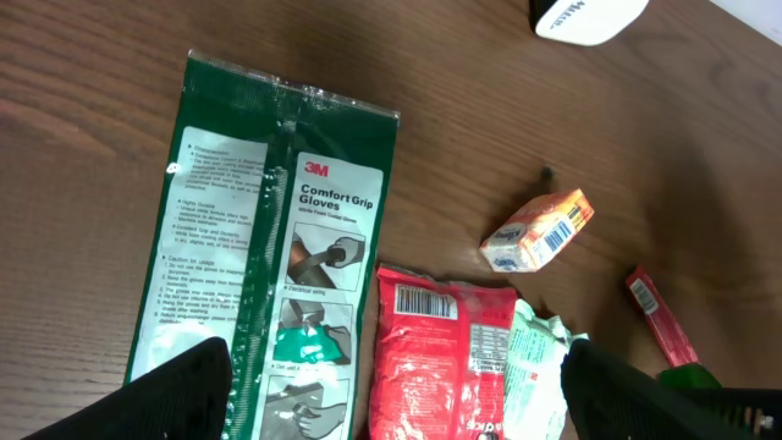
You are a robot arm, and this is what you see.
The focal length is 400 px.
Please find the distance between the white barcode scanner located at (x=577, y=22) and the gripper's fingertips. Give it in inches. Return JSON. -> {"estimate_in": 13.8}
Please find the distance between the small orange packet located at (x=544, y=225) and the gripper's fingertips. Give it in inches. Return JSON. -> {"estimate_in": 8.5}
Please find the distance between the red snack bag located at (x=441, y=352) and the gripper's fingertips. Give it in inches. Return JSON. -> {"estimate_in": 6.9}
